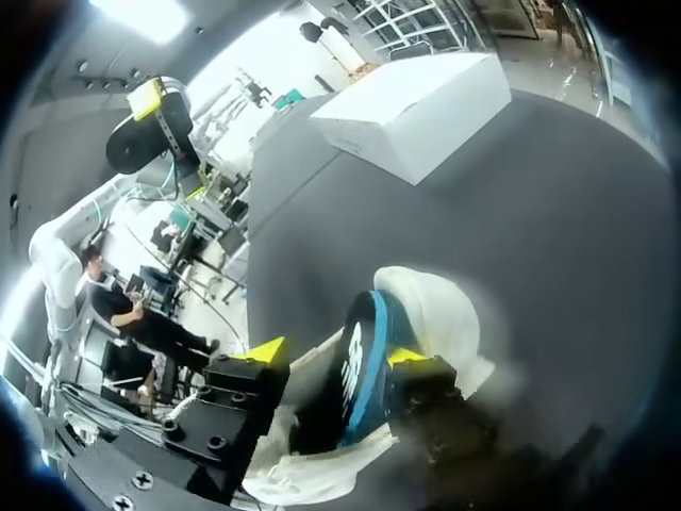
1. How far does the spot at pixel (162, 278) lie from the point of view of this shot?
Seen from the camera, the spot at pixel (162, 278) lies at a depth of 3314 millimeters.
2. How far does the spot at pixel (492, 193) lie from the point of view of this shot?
Seen from the camera, the spot at pixel (492, 193) lies at a depth of 200 millimeters.
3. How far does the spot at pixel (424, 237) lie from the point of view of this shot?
Seen from the camera, the spot at pixel (424, 237) lies at a depth of 236 millimeters.
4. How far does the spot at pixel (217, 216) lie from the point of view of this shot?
Seen from the camera, the spot at pixel (217, 216) lies at a depth of 1949 millimeters.
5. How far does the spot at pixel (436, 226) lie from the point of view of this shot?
Seen from the camera, the spot at pixel (436, 226) lies at a depth of 233 millimeters.
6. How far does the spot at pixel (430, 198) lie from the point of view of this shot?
Seen from the camera, the spot at pixel (430, 198) lies at a depth of 258 millimeters.
